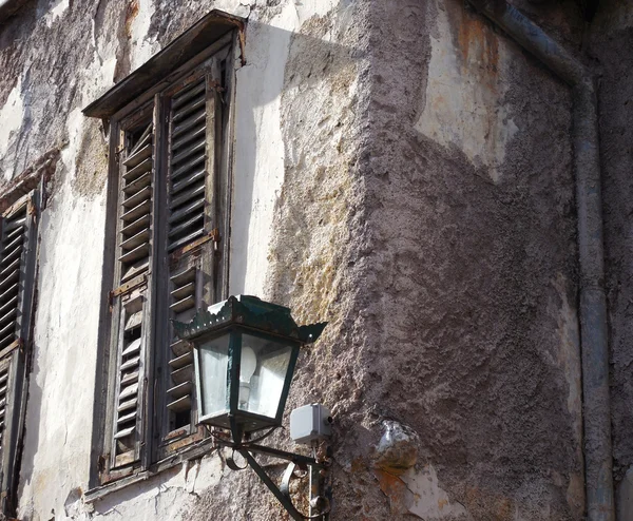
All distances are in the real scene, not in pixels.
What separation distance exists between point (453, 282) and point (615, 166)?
3.62 ft

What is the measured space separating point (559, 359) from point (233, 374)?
1610 millimetres

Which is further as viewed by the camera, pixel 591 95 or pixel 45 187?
pixel 45 187

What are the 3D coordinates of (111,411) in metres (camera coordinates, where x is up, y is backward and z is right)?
(-0.65, -6.24, -0.88)

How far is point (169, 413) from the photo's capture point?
5949 millimetres

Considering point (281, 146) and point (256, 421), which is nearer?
point (256, 421)

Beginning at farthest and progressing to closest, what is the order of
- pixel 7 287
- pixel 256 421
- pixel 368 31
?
pixel 7 287 > pixel 368 31 > pixel 256 421

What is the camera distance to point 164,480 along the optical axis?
5.81 metres

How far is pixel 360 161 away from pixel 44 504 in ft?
7.40

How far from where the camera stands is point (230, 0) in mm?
6625

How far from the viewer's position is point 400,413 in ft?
16.9

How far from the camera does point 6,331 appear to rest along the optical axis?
734 centimetres

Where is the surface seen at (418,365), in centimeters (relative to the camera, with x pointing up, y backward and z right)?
(-38, -527, 37)

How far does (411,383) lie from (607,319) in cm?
113

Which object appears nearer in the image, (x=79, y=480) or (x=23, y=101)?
(x=79, y=480)

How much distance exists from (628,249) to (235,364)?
1997mm

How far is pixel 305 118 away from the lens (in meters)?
5.86

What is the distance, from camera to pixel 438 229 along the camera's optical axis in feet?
18.4

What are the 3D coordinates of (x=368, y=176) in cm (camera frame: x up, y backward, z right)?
(32, -548, 20)

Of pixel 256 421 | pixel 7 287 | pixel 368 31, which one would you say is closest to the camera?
pixel 256 421

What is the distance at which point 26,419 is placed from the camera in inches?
273

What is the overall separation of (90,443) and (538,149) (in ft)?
7.58

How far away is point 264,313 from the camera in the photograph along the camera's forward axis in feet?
16.1
